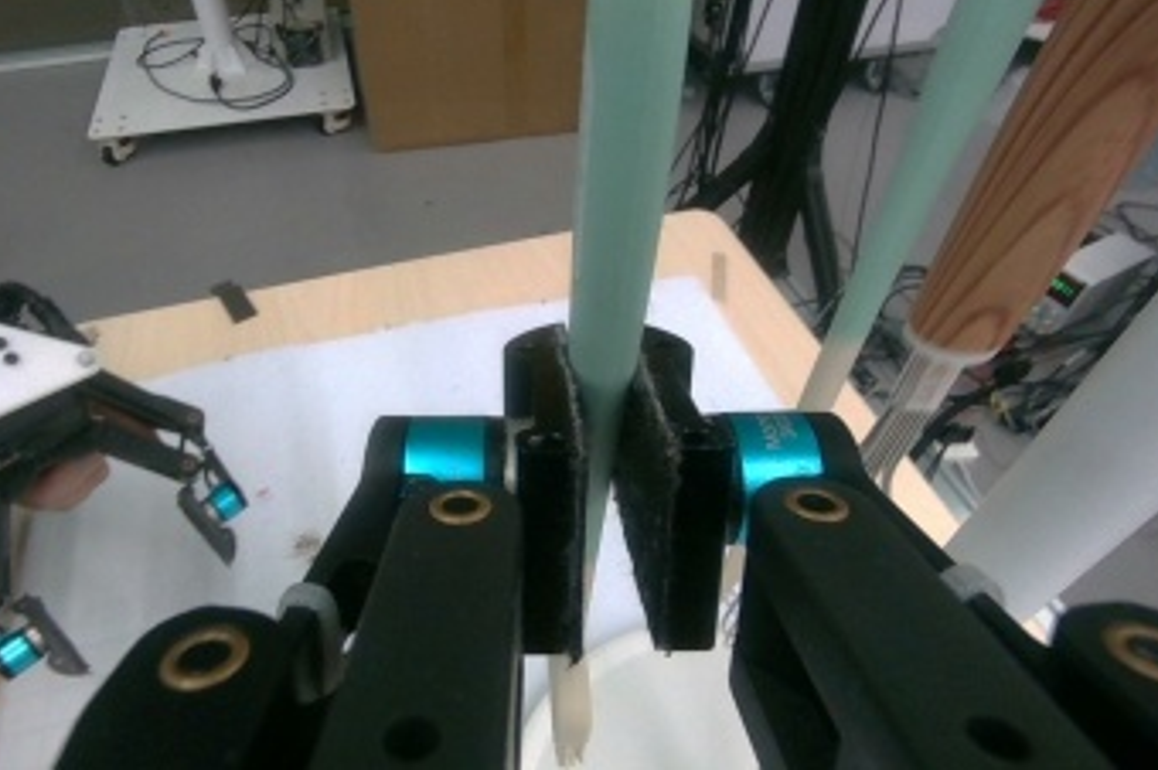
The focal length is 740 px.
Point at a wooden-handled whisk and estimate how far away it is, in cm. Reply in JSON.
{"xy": [1060, 141], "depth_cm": 11.6}
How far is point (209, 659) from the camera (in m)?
0.06
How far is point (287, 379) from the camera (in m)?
0.55
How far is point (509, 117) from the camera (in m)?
1.93
